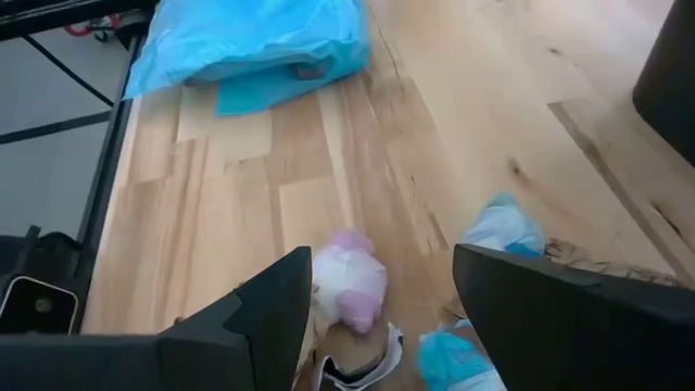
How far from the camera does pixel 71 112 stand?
160.7cm

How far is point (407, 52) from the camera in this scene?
33.7 cm

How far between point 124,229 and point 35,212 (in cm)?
145.7

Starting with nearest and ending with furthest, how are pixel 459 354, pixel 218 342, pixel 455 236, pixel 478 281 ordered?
pixel 218 342
pixel 478 281
pixel 459 354
pixel 455 236

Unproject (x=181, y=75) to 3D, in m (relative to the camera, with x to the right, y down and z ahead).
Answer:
(-0.150, -0.109, 0.312)

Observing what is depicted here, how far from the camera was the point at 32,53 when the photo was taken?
1942 mm

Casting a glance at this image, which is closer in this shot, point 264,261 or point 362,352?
point 362,352

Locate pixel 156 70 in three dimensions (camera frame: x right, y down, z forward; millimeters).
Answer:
(-178, -118, 323)

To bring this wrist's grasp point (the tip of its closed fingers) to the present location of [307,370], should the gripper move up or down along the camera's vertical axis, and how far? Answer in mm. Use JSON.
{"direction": "down", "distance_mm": 71}

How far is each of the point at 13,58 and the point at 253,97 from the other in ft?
8.221

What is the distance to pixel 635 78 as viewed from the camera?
11.09 inches

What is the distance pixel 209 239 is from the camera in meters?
0.251

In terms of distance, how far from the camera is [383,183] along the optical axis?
0.848ft

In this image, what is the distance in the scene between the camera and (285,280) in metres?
0.081

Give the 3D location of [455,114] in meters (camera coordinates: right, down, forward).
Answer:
(0.086, -0.067, 0.286)

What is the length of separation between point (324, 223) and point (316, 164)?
54 millimetres

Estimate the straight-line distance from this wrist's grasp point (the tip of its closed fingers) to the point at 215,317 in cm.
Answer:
5.7

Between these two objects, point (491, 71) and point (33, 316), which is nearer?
point (33, 316)

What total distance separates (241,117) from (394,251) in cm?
18.8

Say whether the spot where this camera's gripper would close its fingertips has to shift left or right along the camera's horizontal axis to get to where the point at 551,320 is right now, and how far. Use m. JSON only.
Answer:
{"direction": "right", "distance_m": 0.024}

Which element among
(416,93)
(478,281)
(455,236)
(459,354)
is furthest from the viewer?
(416,93)

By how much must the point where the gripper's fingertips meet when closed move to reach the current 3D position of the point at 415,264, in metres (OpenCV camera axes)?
(0.031, 0.024, 0.113)

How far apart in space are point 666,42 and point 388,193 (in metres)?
0.207

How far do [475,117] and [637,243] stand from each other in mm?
137

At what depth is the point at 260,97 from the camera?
32.2 cm

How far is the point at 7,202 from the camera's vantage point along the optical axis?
1.354 m

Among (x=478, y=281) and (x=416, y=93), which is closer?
(x=478, y=281)
